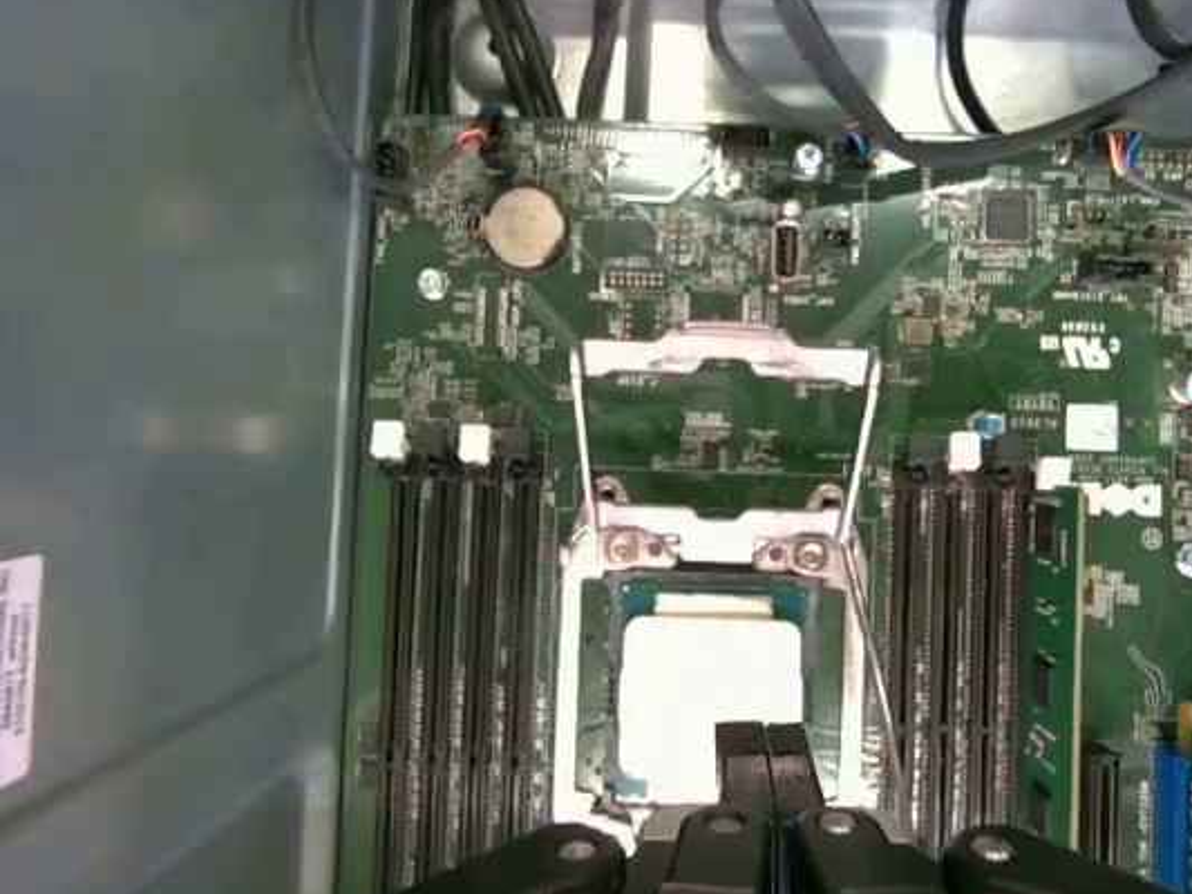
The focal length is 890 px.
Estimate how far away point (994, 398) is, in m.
0.23
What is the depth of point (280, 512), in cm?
18.9
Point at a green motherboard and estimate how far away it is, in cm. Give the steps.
Location: (1011, 369)
Opposite edges: (885, 166), (885, 805)
Apparent size = 805 - 166 = 639 px
True size ≈ 16.1 cm
Depth = focal length × true size / apparent size = 890 × 16.1 / 639 = 22.4 cm
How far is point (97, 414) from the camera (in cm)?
13.0
